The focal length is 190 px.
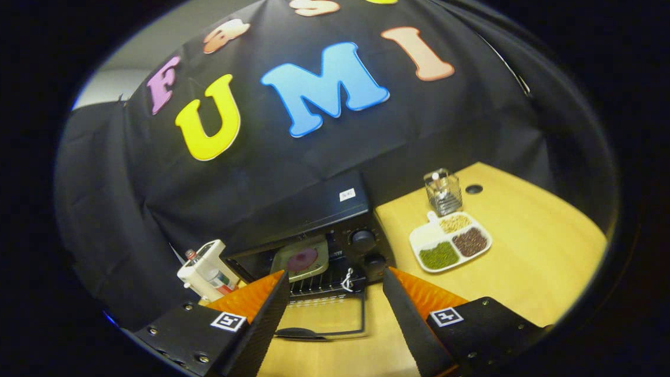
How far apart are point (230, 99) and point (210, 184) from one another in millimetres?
372

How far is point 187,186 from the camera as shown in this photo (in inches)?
24.72

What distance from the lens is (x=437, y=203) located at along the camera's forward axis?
1.305 ft

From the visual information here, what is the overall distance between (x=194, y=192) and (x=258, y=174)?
0.347 metres

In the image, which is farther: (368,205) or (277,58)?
(277,58)

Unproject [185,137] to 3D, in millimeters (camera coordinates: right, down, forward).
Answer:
(-605, -240, 559)

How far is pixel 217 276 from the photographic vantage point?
39.8 centimetres

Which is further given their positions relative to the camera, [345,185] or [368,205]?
[345,185]

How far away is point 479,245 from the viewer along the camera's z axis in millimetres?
270

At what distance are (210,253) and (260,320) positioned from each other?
0.548 m

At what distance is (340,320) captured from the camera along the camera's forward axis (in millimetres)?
240

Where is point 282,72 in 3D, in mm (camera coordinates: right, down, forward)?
(-161, -413, 470)

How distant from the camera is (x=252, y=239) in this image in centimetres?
34.2

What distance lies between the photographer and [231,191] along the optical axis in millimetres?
619

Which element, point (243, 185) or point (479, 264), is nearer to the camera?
point (479, 264)

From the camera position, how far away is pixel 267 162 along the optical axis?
1.881 ft

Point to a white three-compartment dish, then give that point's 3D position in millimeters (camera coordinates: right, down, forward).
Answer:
(450, 249), at (231, 134, 306)

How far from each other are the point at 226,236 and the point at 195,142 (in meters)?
0.462

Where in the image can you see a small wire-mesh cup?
[443,193]
